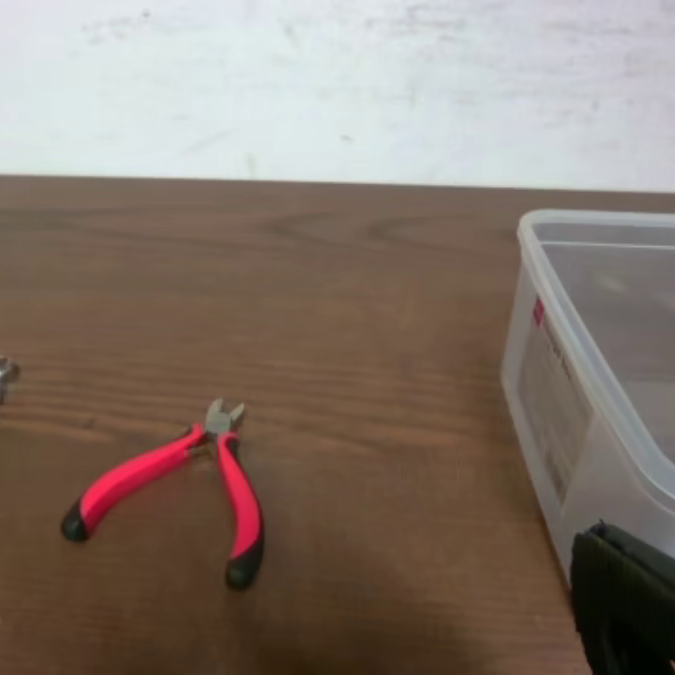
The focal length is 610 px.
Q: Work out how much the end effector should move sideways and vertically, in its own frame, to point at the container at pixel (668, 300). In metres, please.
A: 0.208 m to the right and 0.052 m down
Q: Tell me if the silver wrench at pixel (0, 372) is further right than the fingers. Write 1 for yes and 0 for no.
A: 0
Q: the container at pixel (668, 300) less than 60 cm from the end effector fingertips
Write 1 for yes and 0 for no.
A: 1
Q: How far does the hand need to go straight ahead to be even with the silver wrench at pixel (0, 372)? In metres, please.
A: 0.229 m
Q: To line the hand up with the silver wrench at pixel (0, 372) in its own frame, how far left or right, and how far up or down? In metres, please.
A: 0.157 m to the left and 0.096 m down
